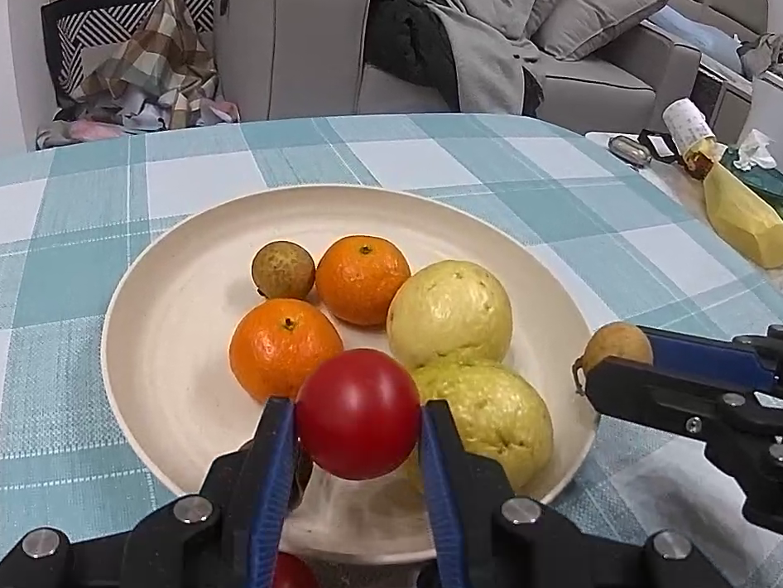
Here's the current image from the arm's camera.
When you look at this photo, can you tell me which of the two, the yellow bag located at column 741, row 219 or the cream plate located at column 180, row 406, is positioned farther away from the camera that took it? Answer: The yellow bag, it's more distant.
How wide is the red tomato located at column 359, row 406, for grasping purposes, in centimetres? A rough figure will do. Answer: Something like 3 centimetres.
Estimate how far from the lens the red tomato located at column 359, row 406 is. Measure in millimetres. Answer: Its depth is about 114 millimetres.
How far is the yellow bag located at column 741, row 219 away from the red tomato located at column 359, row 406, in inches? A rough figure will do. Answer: They're about 23 inches apart.
